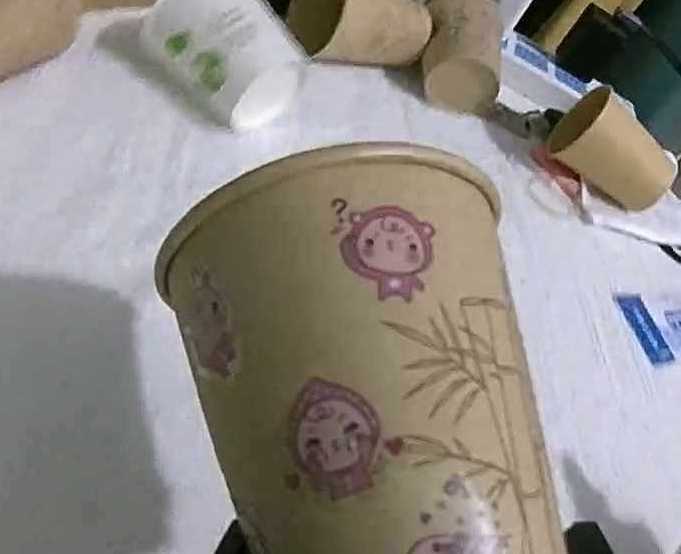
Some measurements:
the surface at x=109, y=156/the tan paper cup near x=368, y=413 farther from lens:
surface at x=109, y=156
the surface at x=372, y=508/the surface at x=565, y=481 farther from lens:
surface at x=565, y=481
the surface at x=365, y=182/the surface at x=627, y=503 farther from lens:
surface at x=627, y=503
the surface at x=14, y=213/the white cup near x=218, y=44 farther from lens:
white cup near x=218, y=44
